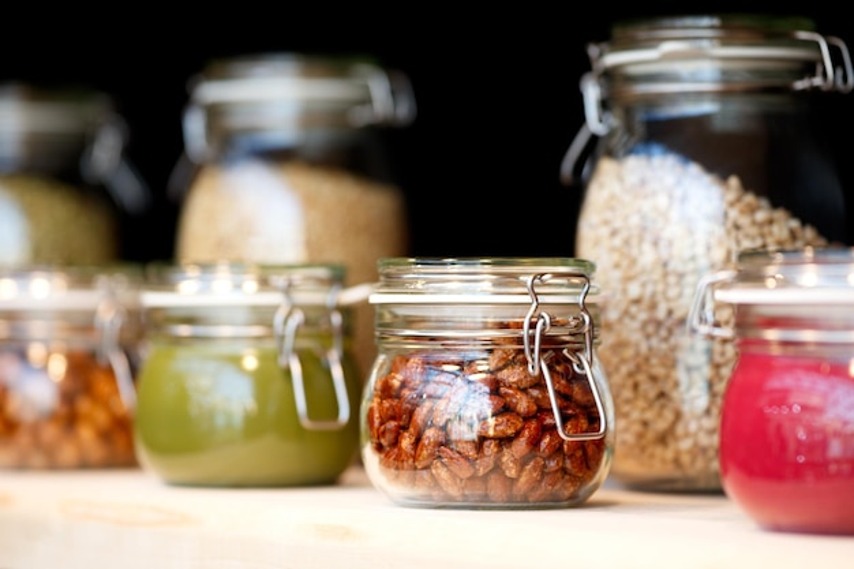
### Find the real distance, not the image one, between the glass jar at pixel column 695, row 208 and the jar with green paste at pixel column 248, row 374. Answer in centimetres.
21.6 centimeters

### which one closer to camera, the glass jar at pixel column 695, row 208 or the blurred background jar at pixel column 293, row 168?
The glass jar

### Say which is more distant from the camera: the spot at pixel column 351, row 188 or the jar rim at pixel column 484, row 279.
The spot at pixel column 351, row 188

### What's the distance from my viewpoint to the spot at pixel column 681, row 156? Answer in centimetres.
110.9 centimeters

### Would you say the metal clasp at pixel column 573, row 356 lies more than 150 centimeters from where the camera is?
No

